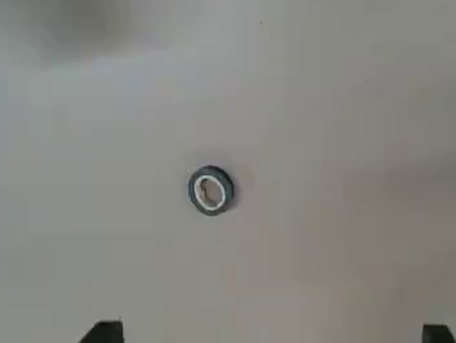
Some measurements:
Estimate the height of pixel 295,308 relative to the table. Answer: Its height is 0.000 m.
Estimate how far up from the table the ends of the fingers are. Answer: I'd estimate 0.428 m.
